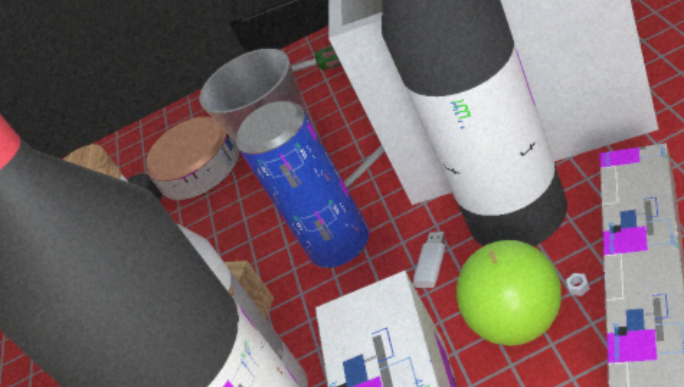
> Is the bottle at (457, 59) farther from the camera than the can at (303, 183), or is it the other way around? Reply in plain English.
Checking the bottle at (457, 59) against the can at (303, 183), the farther from the camera turns out to be the can.
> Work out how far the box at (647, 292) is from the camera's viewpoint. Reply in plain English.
In this image, the depth of the box at (647, 292) is roughly 494mm.
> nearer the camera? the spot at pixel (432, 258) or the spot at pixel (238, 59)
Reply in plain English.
Of the spot at pixel (432, 258) and the spot at pixel (238, 59), the camera is closer to the spot at pixel (432, 258).
